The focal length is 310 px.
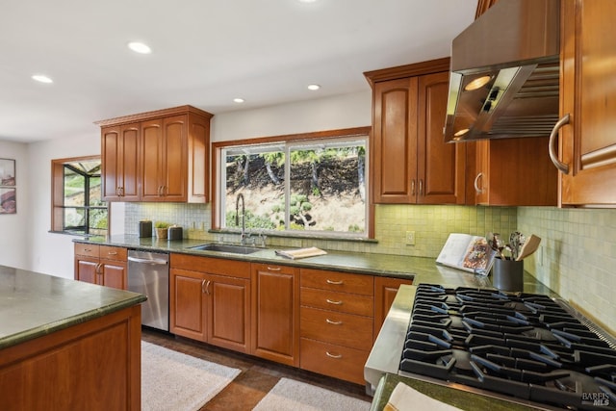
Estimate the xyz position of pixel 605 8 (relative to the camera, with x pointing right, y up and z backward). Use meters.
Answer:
(0.52, 0.34, -0.54)

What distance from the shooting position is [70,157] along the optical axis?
4789 mm

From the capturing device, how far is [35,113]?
356 cm

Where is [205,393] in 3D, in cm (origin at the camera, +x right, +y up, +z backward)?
(-73, -133, -220)

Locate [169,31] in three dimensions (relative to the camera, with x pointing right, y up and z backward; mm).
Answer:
(-825, 1040, -1854)

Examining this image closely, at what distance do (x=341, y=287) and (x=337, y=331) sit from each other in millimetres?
327

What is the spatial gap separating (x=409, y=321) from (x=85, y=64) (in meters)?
2.76

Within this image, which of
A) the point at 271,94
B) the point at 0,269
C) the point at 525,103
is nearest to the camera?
the point at 525,103

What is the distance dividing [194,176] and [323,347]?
222 centimetres

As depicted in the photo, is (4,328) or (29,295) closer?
(4,328)

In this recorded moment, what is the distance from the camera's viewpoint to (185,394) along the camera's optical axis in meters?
2.19

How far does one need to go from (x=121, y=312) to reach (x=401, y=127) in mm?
2136

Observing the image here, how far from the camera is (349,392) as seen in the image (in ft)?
7.32

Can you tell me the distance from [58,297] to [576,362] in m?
1.99

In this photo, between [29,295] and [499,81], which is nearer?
[499,81]

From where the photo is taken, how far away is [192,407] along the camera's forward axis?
6.72 ft

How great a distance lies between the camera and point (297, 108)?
3.11 meters

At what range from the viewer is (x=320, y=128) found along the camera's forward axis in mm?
3002

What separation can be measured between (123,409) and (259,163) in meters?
2.48

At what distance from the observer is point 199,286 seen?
2.79m

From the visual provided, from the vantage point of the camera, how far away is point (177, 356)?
2711 millimetres

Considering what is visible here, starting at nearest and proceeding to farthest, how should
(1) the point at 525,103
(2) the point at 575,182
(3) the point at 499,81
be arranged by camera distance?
(2) the point at 575,182 < (3) the point at 499,81 < (1) the point at 525,103

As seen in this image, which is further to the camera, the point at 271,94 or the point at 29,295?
the point at 271,94
